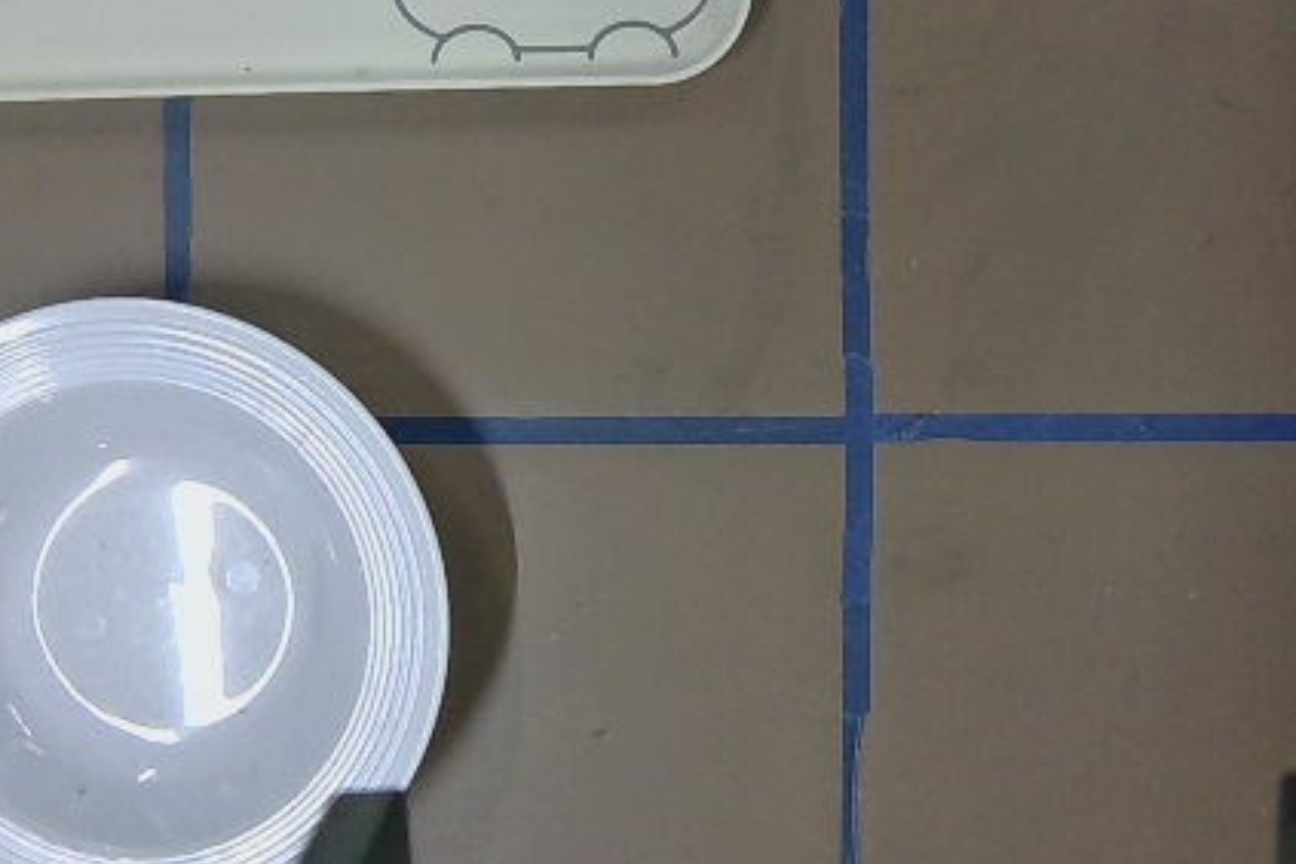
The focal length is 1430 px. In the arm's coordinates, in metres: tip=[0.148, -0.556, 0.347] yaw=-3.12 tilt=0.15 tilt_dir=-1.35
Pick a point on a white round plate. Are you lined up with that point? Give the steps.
White round plate: at (133, 620)
Where the gripper would land: (799, 500)
Error right in the picture ≈ -0.240 m
Error up in the picture ≈ -0.038 m
Picture right, in the arm's axes = (cos(yaw), sin(yaw)) = (cos(-3.12), sin(-3.12)) = (-1.000, -0.022)
Picture up, in the arm's axes = (-sin(yaw), cos(yaw)) = (0.022, -1.000)
Move = error right × picture right + error up × picture up = -0.240 × (-1.000, -0.022) + (-0.038) × (0.022, -1.000) = (0.239, 0.043) m
Target = tip + move = (0.148, -0.556) + (0.239, 0.043) = (0.387, -0.513) m
Length of the move = √(0.239² + 0.043²) = 0.243 m
Lined up (within 0.02 m)? 0.243 ≥ 0.02, so no
